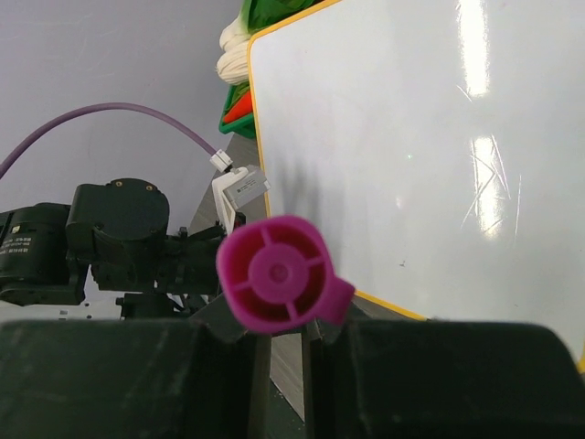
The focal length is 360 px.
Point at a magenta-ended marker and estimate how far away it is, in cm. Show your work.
Pixel: (279, 281)
Edges: (221, 282), (333, 267)
Size in pixels = √((333 − 221)² + (282 − 267)²) = 113 px
Real size ≈ 2.1 cm
Distance from the camera = focal length × real size / size in pixels = 360 × 2.1 / 113 = 6.7 cm
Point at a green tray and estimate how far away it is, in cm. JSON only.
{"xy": [244, 127], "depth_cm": 62.7}
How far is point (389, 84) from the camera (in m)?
0.275
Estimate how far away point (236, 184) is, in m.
0.330
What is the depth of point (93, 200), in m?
0.257
